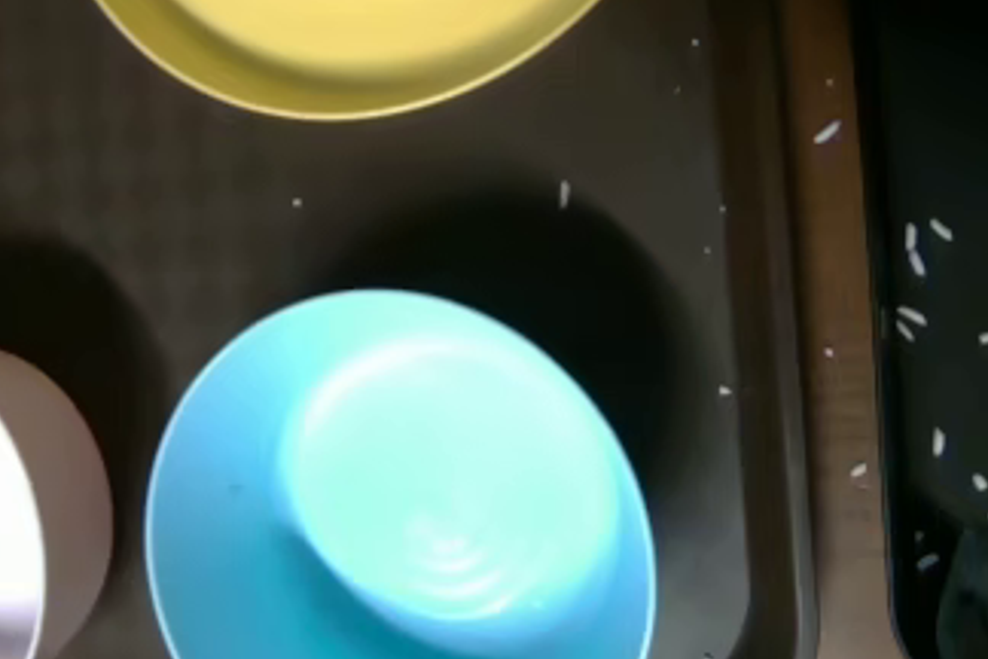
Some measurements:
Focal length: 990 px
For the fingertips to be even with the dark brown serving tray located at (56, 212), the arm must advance 20cm.
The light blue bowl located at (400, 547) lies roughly 18cm from the fingertips.
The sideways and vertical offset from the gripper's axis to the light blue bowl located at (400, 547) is 1cm left and 11cm down.
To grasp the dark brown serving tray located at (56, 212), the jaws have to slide left.
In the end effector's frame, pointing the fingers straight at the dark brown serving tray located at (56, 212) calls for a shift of 12cm left and 4cm down.
